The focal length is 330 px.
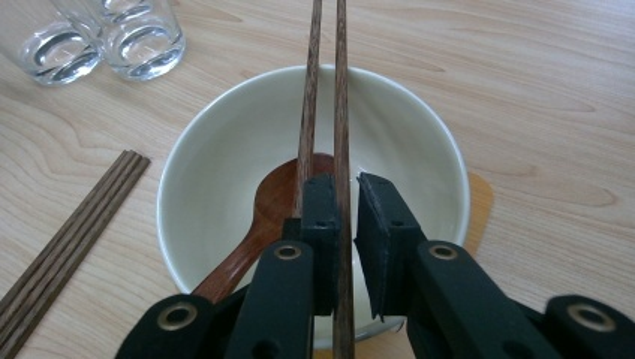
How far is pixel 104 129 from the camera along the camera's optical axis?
9.41 inches

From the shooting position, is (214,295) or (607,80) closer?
(214,295)

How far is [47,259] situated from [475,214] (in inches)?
9.85

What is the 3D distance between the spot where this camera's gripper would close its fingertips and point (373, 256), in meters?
0.035

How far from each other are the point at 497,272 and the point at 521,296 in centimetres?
1.5

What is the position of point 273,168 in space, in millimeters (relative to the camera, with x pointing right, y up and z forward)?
(-24, 6, 180)

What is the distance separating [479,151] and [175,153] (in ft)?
0.574

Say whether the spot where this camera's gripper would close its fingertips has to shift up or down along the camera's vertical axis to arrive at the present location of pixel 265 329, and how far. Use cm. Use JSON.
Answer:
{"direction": "down", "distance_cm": 1.6}

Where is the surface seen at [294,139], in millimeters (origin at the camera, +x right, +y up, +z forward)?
(-12, 22, 177)

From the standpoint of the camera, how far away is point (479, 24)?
0.256m

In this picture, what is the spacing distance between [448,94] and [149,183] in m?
0.212

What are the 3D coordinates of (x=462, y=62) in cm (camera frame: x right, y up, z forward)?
(10.8, 8.7, 23.9)

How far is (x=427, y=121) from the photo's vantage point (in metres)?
0.137

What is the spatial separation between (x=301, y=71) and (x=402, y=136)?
0.057 metres

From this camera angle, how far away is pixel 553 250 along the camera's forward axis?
172mm

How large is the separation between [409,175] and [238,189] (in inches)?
3.42

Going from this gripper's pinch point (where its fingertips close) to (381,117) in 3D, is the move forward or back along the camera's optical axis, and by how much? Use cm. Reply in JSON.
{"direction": "forward", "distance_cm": 4.4}

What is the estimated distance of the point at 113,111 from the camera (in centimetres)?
24.7

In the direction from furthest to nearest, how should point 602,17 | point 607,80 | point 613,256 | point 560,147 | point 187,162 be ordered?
point 602,17
point 607,80
point 560,147
point 613,256
point 187,162

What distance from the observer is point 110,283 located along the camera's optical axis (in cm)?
18.4

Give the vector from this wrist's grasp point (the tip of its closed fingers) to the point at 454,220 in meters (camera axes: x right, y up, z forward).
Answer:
(0.041, -0.008, 0.005)

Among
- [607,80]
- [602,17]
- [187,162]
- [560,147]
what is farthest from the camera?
[602,17]

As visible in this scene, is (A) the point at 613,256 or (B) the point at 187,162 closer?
(B) the point at 187,162

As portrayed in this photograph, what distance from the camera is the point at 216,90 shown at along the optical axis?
0.247 meters

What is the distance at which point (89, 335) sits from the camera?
0.172 m

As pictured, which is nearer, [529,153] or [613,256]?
[613,256]

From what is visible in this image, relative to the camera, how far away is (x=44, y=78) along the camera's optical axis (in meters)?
0.262
